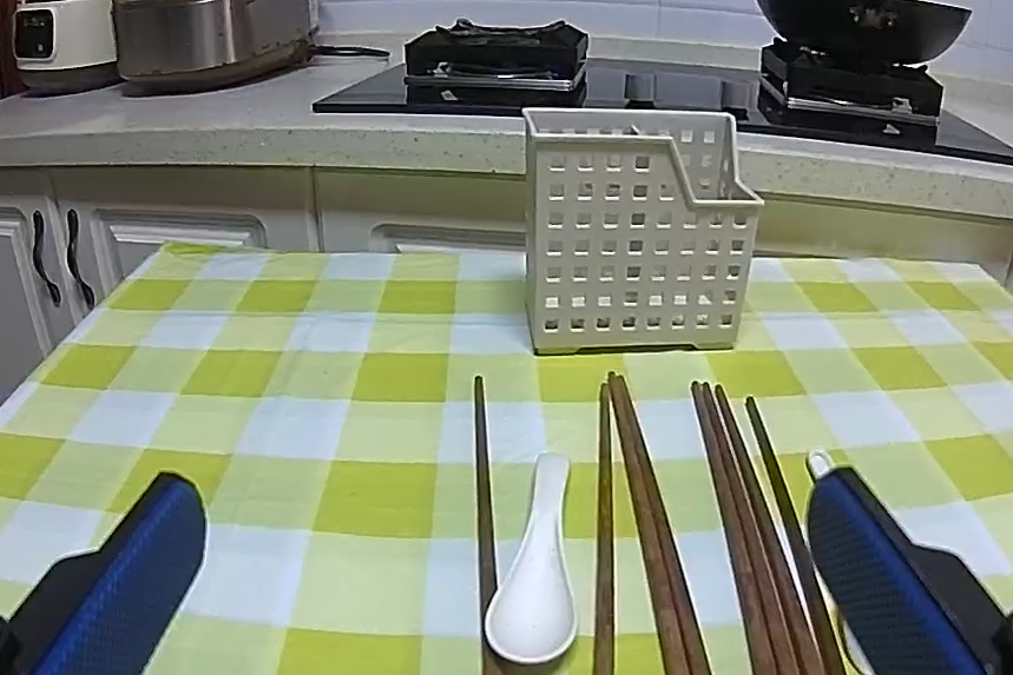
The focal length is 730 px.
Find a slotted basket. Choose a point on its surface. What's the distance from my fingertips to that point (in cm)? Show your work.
Where the fingertips would meet: pixel (505, 465), depth ≈ 13.1 cm
Slotted basket: pixel (635, 247), depth ≈ 45.0 cm
Forward = object depth − fingertip depth = 45.0 − 13.1 = 31.9 cm
Right of the fingertips ≈ 8.0 cm
Down from the fingertips ≈ -5.2 cm
Straight-line distance = √(forward² + right² + down²) = √(31.9² + 8.0² + (-5.2)²) = 33.3 cm
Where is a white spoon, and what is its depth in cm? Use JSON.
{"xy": [531, 590], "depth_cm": 27.5}
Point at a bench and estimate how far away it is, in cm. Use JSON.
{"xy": [228, 395], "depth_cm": 42.6}
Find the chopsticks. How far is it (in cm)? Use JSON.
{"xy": [758, 561], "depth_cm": 29.6}
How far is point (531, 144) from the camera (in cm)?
42.2
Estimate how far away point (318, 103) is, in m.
0.751
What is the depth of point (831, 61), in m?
0.791
